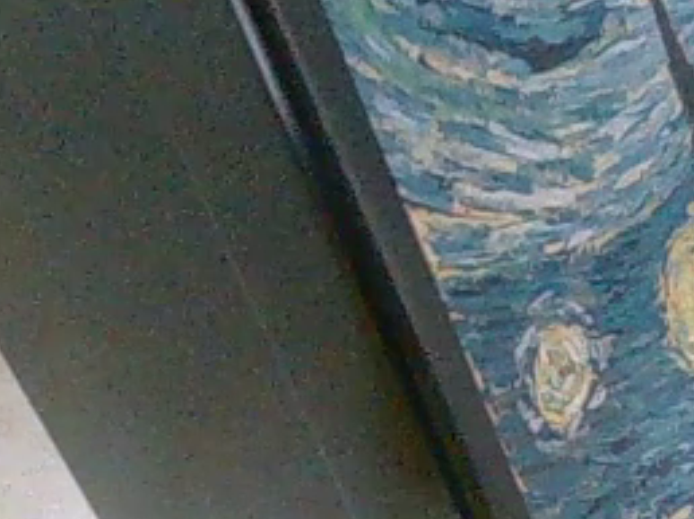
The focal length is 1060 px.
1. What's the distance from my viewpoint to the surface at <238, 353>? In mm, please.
About 94 millimetres.
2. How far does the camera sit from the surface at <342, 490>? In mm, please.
About 92 millimetres.
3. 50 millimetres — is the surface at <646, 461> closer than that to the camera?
No.
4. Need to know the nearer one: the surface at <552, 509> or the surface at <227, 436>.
The surface at <552, 509>.
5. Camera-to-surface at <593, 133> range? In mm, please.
About 88 millimetres.
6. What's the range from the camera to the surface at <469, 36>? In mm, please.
About 80 millimetres.
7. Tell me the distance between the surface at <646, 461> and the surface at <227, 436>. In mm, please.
About 40 millimetres.
